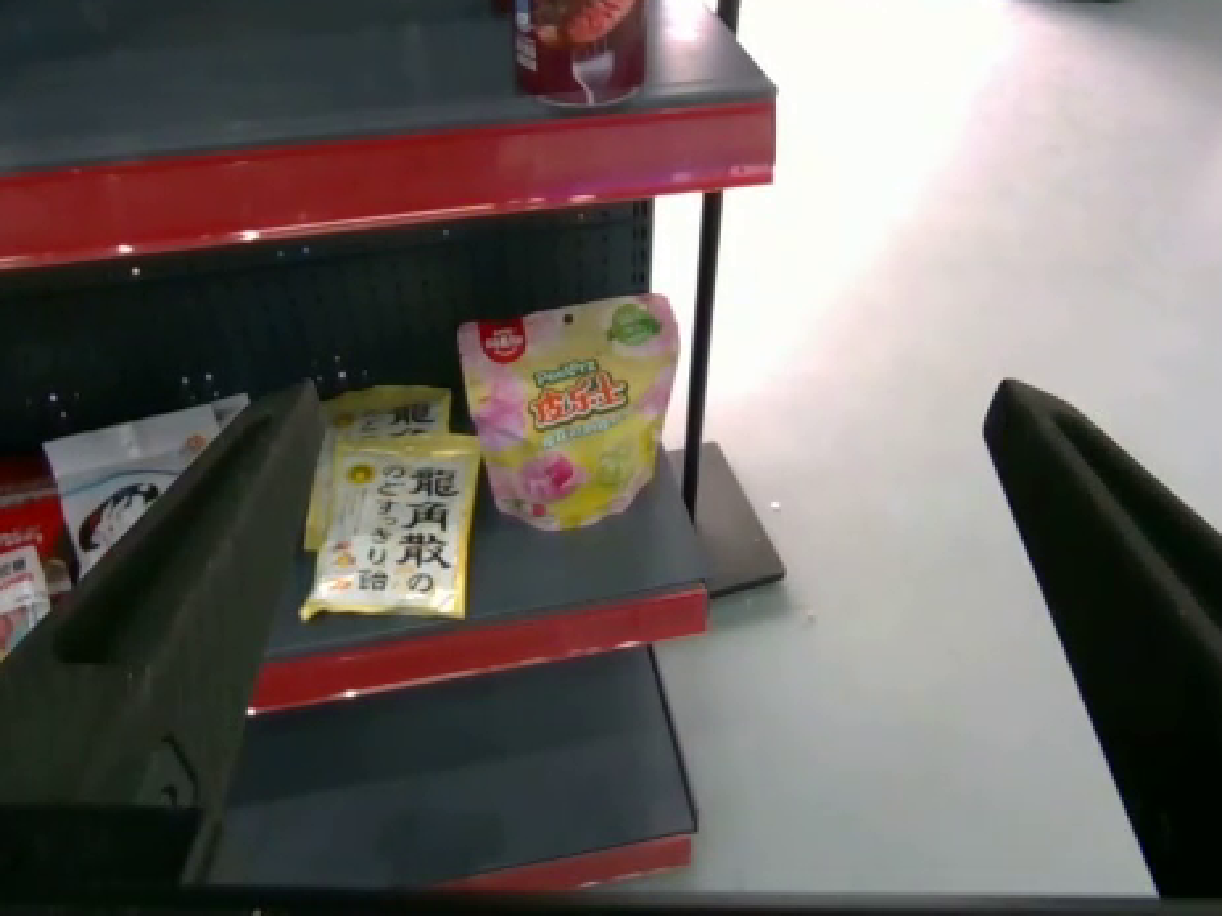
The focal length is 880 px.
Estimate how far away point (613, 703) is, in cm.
114.4
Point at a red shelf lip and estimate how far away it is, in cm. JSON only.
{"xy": [72, 215], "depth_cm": 40.0}
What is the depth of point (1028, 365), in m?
1.911
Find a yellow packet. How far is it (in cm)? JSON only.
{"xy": [402, 521], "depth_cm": 77.4}
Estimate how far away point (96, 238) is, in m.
0.404
